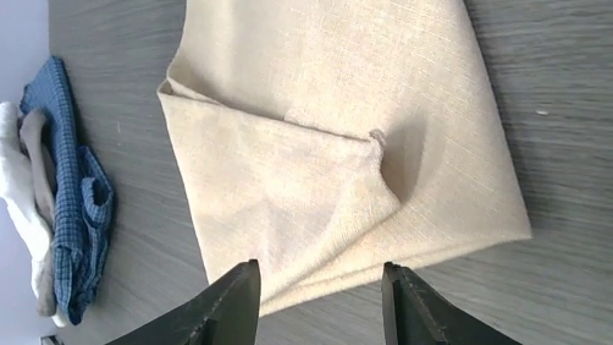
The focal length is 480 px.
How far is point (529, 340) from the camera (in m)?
0.206
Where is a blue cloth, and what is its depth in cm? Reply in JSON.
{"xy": [86, 193], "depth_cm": 50.6}
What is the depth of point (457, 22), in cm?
21.3
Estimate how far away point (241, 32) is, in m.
0.333
